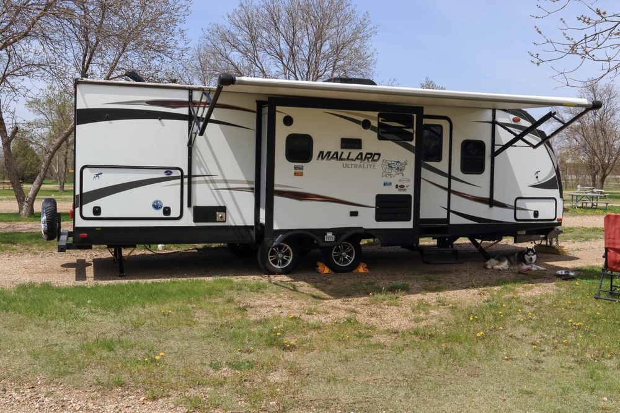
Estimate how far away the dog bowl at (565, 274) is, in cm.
937.5
